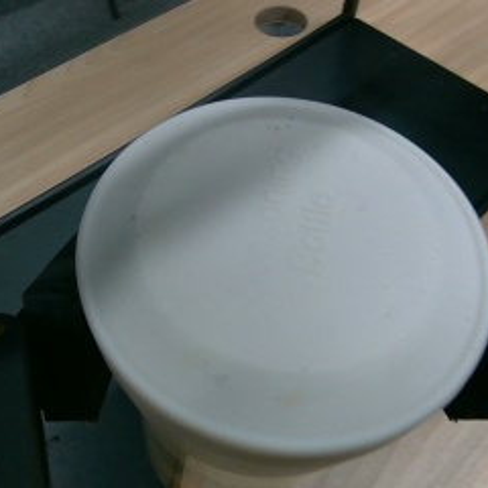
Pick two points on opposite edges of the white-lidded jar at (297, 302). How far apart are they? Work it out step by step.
Physical size ≈ 6.9 cm
Endpoints: (200, 107), (371, 449)
Size in the image = √((371 − 200)² + (449 − 107)²) = 382 px
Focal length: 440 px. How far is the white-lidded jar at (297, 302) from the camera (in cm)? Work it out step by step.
Depth = focal length × physical size / size in the image = 440 × 6.9 / 382 = 7.9 cm
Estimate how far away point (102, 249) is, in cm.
7.5
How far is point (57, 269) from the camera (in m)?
0.08
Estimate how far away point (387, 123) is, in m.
0.38
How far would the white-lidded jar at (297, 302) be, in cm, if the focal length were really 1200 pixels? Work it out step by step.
Depth = focal length × physical size / size in the image = 1200 × 6.9 / 382 = 21.7 cm
